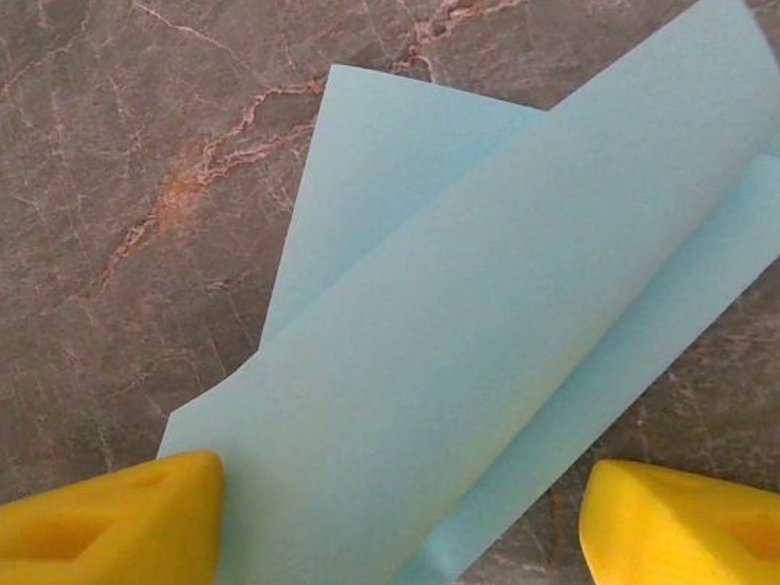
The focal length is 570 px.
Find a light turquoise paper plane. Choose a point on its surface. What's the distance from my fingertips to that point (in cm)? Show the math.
Where the fingertips would meet: at (413, 478), depth ≈ 9.3 cm
Light turquoise paper plane: at (490, 254), depth ≈ 9.0 cm
Ahead = object depth - fingertip depth = 9.0 - 9.3 = -0.3 cm
Right of the fingertips ≈ 1.2 cm
Down from the fingertips ≈ -3.7 cm
Straight-line distance = √(ahead² + right² + down²) = √((-0.3)² + 1.2² + (-3.7)²) = 3.9 cm
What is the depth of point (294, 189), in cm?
11.0
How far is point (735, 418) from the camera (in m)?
0.083
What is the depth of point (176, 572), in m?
0.075
